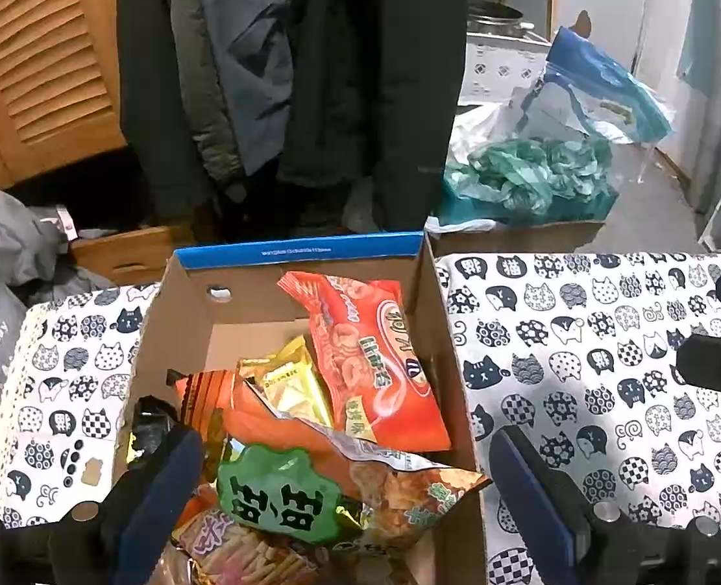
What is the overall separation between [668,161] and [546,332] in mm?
1770

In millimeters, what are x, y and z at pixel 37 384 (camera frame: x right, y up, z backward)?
(-395, -105, -358)

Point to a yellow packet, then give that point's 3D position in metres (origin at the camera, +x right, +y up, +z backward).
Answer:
(286, 381), at (-0.049, -0.059, -0.258)

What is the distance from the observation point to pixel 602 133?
48.6cm

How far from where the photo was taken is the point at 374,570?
0.223 m

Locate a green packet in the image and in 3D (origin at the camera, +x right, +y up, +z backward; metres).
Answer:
(283, 495), at (-0.032, -0.085, -0.150)

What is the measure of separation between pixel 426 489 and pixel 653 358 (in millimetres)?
379

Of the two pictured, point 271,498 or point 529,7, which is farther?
point 529,7

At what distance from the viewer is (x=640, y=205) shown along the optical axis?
120.3 cm

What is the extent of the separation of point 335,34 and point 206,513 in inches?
23.88

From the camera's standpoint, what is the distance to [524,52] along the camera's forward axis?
2.169ft

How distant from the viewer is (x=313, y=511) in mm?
152

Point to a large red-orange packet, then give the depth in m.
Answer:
[374,349], 0.248 m

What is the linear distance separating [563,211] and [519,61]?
0.352 metres

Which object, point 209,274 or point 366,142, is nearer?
point 209,274

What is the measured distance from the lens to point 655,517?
0.251 m

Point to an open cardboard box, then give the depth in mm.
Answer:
(302, 251), 340 mm

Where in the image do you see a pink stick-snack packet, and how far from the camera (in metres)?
(250, 569), 0.151 metres

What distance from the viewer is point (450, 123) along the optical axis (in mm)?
508

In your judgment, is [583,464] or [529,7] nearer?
[583,464]

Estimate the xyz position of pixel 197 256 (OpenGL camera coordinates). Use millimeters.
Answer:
(-146, 34, -337)

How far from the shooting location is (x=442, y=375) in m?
0.288

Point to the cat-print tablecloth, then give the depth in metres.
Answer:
(594, 349), 0.391 metres
